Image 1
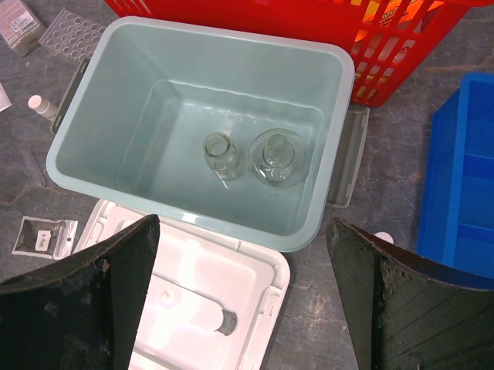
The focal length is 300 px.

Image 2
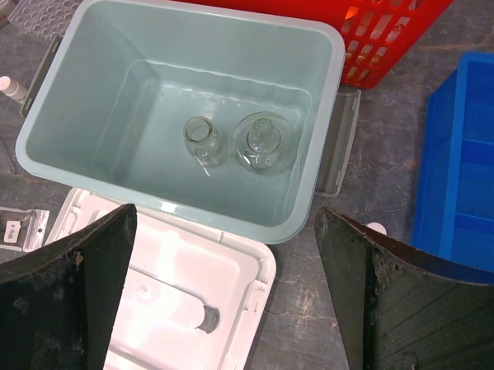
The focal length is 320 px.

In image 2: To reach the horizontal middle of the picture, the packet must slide right.
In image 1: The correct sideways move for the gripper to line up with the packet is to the left.
